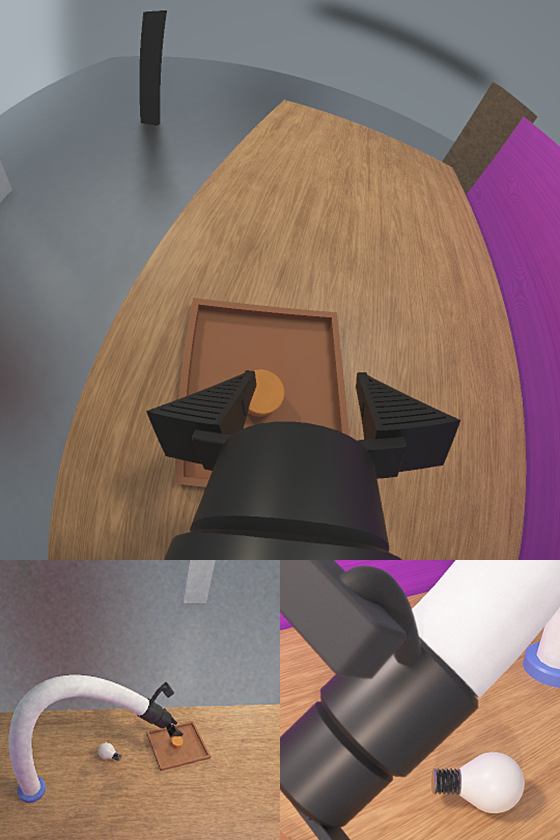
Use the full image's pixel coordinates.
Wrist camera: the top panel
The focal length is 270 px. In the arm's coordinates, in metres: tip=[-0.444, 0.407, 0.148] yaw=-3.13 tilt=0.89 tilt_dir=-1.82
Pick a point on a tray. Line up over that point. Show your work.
Tray: at (272, 348)
Going straight down, the gripper lands at: (279, 404)
Offset right in the picture ≈ -0.007 m
Offset up in the picture ≈ 0.066 m
Picture right, in the arm's axes = (cos(yaw), sin(yaw)) = (cos(-3.13), sin(-3.13)) = (-1.000, -0.012)
Picture up, in the arm's axes = (-sin(yaw), cos(yaw)) = (0.012, -1.000)
Move = offset right × picture right + offset up × picture up = -0.007 × (-1.000, -0.012) + 0.066 × (0.012, -1.000) = (0.008, -0.066) m
Goal = tip + move = (-0.444, 0.407) + (0.008, -0.066) = (-0.436, 0.341) m
Length of the move = √(0.008² + (-0.066)²) = 0.066 m
Lined up before moving (within 0.02 m)? 0.066 ≥ 0.02, so no
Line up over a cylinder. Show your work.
Cylinder: at (267, 394)
Going straight down, the gripper lands at: (279, 404)
Offset right in the picture ≈ -0.012 m
Offset up in the picture ≈ 0.009 m
Picture right, in the arm's axes = (cos(yaw), sin(yaw)) = (cos(-3.13), sin(-3.13)) = (-1.000, -0.012)
Picture up, in the arm's axes = (-sin(yaw), cos(yaw)) = (0.012, -1.000)
Move = offset right × picture right + offset up × picture up = -0.012 × (-1.000, -0.012) + 0.009 × (0.012, -1.000) = (0.012, -0.009) m
Goal = tip + move = (-0.444, 0.407) + (0.012, -0.009) = (-0.432, 0.398) m
Length of the move = √(0.012² + (-0.009)²) = 0.015 m
Lined up before moving (within 0.02 m)? 0.015 < 0.02, so yes
